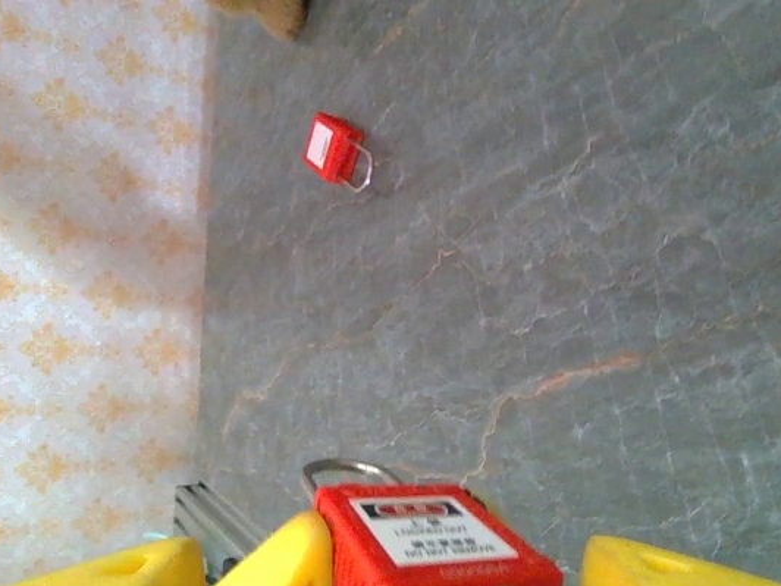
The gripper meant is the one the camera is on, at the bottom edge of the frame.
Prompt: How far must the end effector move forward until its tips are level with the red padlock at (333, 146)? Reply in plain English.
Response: It's 35.0 cm.

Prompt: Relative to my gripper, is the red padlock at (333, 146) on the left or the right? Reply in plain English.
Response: Confirmed: left.

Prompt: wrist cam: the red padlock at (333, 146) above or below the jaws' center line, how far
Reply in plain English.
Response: Around 2.4 cm up, I think.

